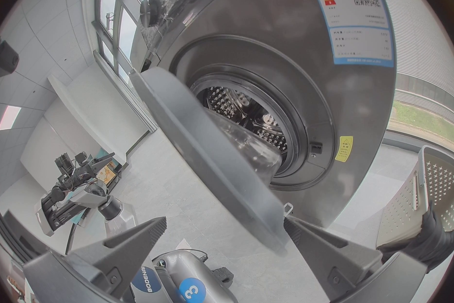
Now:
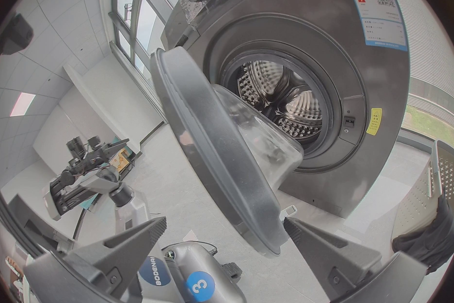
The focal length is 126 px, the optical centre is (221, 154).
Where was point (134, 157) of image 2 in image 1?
[120, 169]
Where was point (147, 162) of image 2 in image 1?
[134, 174]
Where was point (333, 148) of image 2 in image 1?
[302, 170]
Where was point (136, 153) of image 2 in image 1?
[123, 165]
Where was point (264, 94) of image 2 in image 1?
[241, 106]
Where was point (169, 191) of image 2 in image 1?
[155, 204]
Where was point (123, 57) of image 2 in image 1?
[106, 66]
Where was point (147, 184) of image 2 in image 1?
[134, 197]
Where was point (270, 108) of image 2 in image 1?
[247, 120]
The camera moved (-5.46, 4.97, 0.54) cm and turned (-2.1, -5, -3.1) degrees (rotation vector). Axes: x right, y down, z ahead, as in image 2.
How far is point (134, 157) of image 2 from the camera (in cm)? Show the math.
Same point in image 1: (120, 169)
Lens distortion: too large to triangulate
Estimated depth: about 247.8 cm
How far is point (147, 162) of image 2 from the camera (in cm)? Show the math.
Same point in image 1: (134, 174)
Lens distortion: too large to triangulate
Estimated depth: about 197.1 cm
